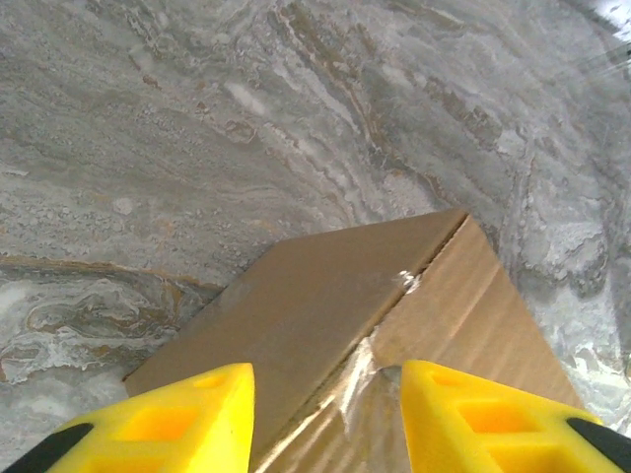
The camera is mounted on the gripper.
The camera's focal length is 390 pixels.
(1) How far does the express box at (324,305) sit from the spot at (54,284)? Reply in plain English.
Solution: Roughly 16.3 cm.
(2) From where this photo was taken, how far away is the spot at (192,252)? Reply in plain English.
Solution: Close to 25.0 cm.
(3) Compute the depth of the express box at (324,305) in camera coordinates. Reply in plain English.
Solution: Close to 14.2 cm.
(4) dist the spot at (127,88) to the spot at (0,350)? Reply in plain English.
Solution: They're about 16.3 cm apart.
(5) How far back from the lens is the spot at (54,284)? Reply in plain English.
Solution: Looks like 21.0 cm.
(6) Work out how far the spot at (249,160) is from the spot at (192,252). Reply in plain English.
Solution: The distance is about 7.7 cm.
